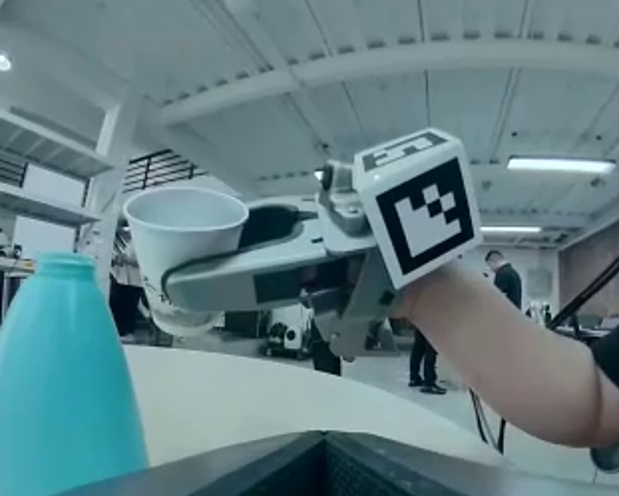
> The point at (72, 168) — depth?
I'd say 211.3 cm.
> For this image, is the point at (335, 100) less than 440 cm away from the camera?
Yep.
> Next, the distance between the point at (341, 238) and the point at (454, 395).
Straight line: 350.2 cm.
